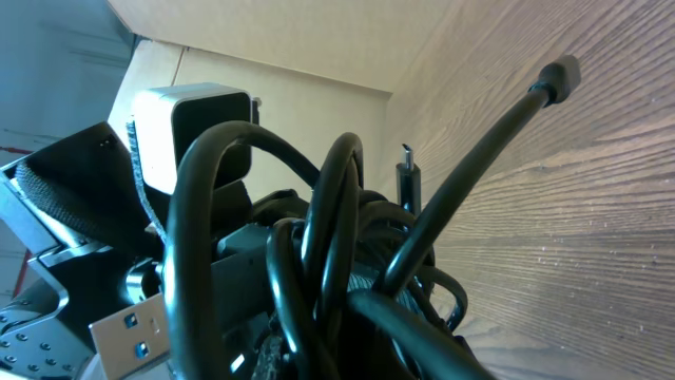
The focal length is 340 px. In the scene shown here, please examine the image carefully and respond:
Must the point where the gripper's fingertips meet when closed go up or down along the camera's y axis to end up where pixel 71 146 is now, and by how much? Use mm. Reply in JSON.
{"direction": "up", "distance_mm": 56}

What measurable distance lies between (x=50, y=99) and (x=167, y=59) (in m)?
2.613

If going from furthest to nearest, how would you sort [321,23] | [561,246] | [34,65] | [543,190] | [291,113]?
1. [34,65]
2. [291,113]
3. [321,23]
4. [543,190]
5. [561,246]

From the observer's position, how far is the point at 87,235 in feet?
0.582

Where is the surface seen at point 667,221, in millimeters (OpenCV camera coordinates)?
(200, 20, 205)

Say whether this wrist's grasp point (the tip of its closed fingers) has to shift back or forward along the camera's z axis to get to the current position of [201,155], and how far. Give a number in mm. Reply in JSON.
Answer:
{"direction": "back", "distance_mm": 18}

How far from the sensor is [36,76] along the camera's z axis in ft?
9.226

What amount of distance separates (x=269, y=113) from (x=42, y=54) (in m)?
3.023

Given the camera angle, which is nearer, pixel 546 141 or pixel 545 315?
pixel 545 315

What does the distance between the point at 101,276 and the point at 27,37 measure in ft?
12.445

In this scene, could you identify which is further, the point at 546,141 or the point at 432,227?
the point at 546,141

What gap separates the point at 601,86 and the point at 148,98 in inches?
12.45

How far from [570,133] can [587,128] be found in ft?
0.061

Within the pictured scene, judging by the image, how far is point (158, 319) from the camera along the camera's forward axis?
0.128m

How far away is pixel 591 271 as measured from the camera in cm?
25.0

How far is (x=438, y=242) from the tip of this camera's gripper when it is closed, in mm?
466

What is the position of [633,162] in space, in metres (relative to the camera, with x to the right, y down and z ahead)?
(0.204, -0.018, 0.231)

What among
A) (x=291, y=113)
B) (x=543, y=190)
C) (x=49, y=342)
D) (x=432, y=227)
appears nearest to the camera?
(x=432, y=227)

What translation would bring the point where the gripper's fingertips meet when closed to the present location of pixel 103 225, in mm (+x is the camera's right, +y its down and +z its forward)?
(-122, -15, 85)

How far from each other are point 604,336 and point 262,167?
88.3 cm

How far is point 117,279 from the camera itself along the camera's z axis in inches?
8.06

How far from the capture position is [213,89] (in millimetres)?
141

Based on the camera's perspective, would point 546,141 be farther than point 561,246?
Yes

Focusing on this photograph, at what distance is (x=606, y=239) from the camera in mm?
242

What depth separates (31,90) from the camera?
279.0 cm

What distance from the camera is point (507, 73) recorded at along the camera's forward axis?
1.326 ft

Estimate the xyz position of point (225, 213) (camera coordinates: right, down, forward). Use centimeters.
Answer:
(-5.2, 1.2, 16.2)
